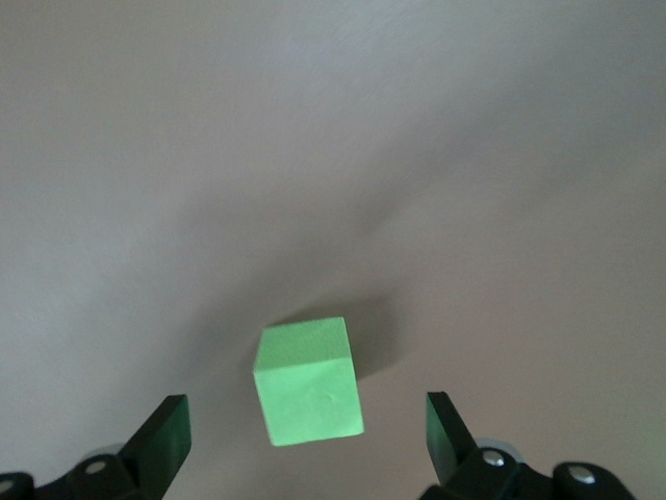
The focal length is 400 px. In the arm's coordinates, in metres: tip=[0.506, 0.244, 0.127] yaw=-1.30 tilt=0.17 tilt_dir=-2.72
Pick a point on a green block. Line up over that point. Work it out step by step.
Green block: pixel (309, 380)
Spot straight below the gripper: (313, 288)
Error right in the picture ~ -0.002 m
Error up in the picture ~ -0.029 m
Picture right, in the arm's axes = (cos(yaw), sin(yaw)) = (cos(-1.30), sin(-1.30)) = (0.267, -0.964)
Picture up, in the arm's axes = (-sin(yaw), cos(yaw)) = (0.964, 0.267)
Move = error right * picture right + error up * picture up = -0.002 * (0.267, -0.964) + (-0.029) * (0.964, 0.267) = (-0.028, -0.006) m
Target = tip + move = (0.506, 0.244) + (-0.028, -0.006) = (0.478, 0.238) m
Distance to move = sqrt((-0.028)**2 + (-0.006)**2) = 0.029 m
Lined up to begin with (within 0.02 m)? 0.029 >= 0.02, so no
